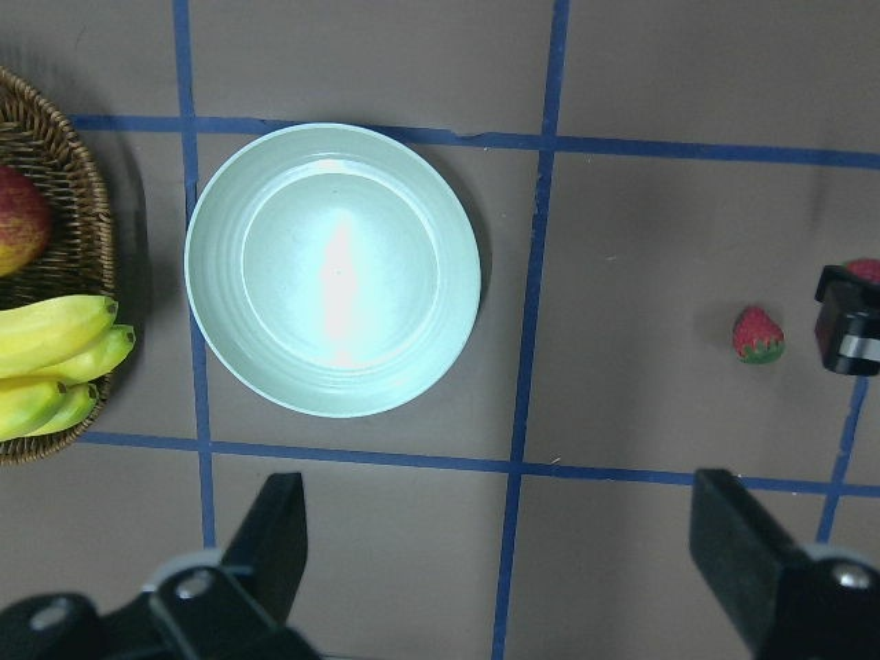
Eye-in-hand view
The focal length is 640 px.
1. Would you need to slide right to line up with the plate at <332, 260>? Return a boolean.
false
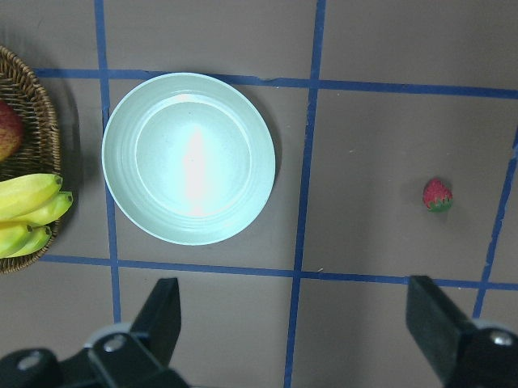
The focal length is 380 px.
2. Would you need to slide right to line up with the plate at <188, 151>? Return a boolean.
false
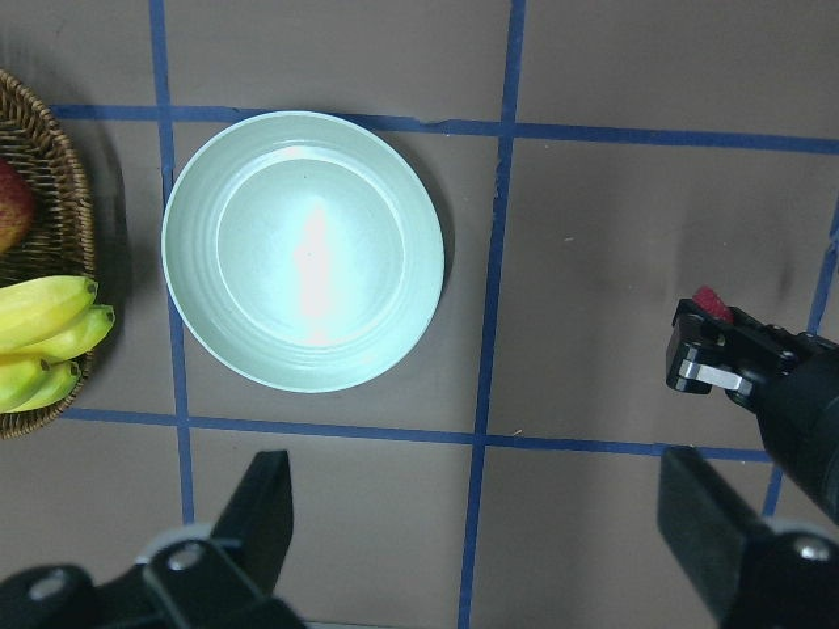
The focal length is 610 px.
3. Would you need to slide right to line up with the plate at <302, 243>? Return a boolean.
false
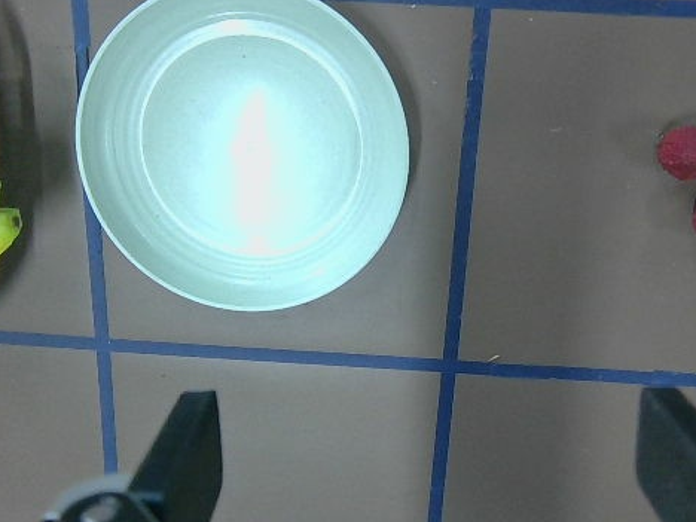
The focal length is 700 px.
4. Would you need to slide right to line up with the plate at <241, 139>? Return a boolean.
false
